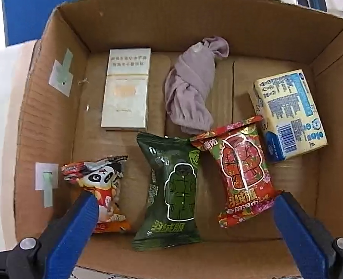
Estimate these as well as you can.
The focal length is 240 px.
Say the depth of the spot at column 136, row 230.
0.268m
Say the depth of the orange panda packet at column 98, row 185.
0.232m
Say the depth of the grey cloth at column 192, row 85.
0.254m
Say the depth of the white booklet at column 127, row 89.
0.279m
Say the depth of the spot at column 53, row 146.
0.248m
